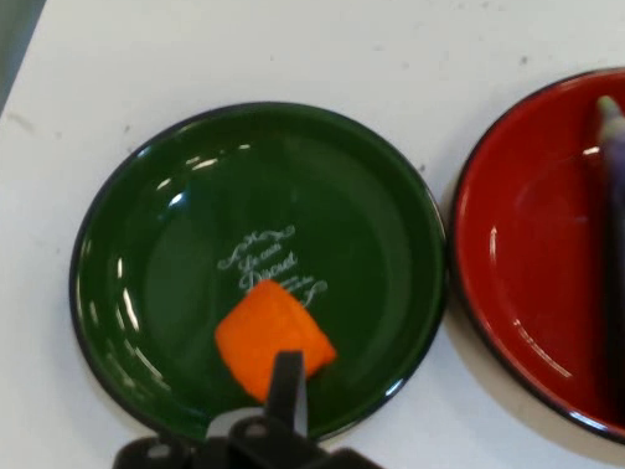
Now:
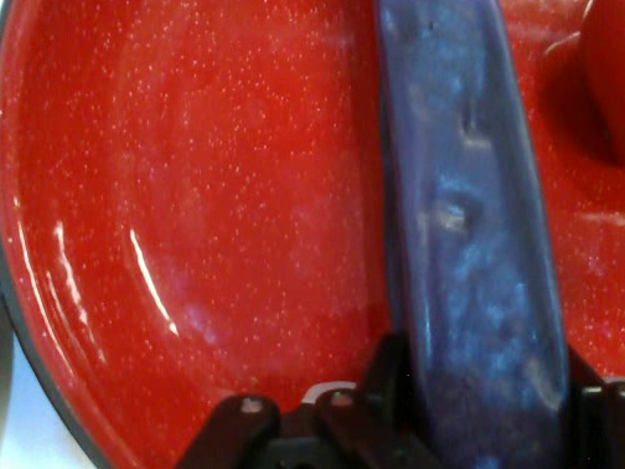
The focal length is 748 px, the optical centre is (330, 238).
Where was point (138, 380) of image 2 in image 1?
[498, 314]
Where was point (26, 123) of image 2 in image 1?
[469, 202]
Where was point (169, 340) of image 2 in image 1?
[508, 303]
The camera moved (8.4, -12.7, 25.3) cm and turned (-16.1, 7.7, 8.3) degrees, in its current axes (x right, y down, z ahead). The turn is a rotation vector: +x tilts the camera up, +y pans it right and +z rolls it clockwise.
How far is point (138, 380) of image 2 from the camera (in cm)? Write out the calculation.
In image 1: (498, 314)
Lens distortion: small
With the camera's turn undone = (498, 314) rotated by (16.1, -7.7, -8.3) degrees = (390, 85)
Parallax in y = 85 - 380 = -295 px
Pixels from centre = 85 - 238 = -153 px
Depth = (focal length × move down - pixels from centre × move ahead) / parallax = (748 × (-12.7) - (-153) × 25.3) / (-295) = (-9499.6 - (-3870.9)) / (-295) = -5628.7 / (-295) = 19.1 cm
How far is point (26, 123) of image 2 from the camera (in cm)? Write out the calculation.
In image 1: (469, 202)
Lens distortion: small
With the camera's turn undone = (469, 202) rotated by (16.1, -7.7, -8.3) degrees = (349, -28)
Parallax in x = 349 - 26 = 323 px
Pixels from centre = 349 - 330 = 19 px
Depth = (focal length × move right - pixels from centre × move ahead) / parallax = (748 × 8.4 - 19 × 25.3) / 323 = (6283.2 - 480.7) / 323 = 5802.5 / 323 = 18.0 cm
